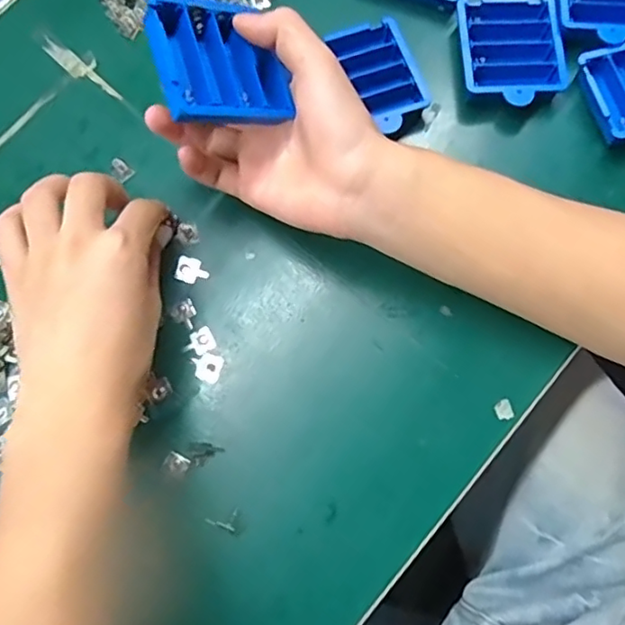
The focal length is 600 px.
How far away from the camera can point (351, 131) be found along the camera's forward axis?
29.9cm

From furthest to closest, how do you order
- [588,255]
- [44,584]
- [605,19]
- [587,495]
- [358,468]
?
[587,495], [605,19], [358,468], [588,255], [44,584]

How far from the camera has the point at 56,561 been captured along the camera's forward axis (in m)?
0.277

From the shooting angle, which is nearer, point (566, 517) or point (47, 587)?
point (47, 587)

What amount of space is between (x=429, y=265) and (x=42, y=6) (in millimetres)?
333

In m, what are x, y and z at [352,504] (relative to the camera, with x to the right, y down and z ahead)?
(0.023, 0.109, 0.343)

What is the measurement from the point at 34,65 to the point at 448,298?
0.336 m

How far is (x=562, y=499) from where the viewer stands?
0.444 metres

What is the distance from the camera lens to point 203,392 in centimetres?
36.4

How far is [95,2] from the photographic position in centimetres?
43.2

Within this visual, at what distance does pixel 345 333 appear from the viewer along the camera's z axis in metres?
0.365

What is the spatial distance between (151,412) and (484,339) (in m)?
0.203

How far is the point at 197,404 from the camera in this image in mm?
363

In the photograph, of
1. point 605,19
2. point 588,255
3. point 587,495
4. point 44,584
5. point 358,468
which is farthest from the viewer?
point 587,495

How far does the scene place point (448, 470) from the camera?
34.3 centimetres

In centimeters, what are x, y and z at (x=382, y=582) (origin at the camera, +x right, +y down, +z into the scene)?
(3.8, 14.8, 33.2)

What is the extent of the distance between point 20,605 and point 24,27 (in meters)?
0.369

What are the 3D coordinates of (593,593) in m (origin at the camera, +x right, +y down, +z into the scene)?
(0.204, 0.203, 0.433)

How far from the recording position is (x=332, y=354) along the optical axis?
0.362 meters

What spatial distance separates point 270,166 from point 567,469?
304mm

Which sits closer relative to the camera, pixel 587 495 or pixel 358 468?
pixel 358 468

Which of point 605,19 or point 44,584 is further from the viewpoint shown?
point 605,19
